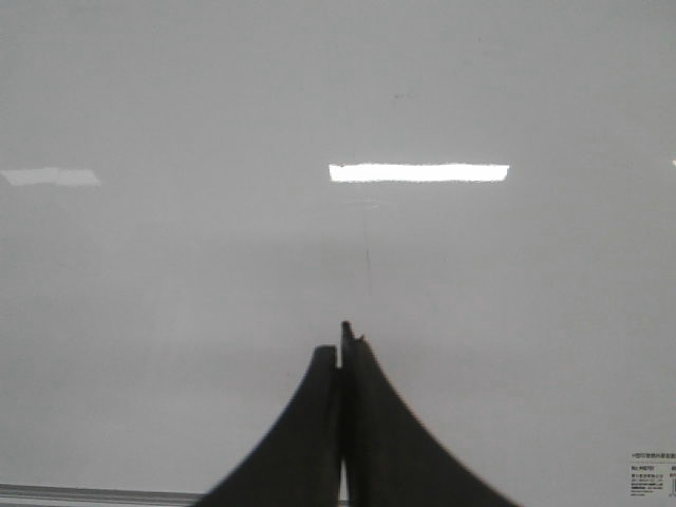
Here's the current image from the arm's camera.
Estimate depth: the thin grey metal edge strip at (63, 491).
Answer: about 34.1 cm
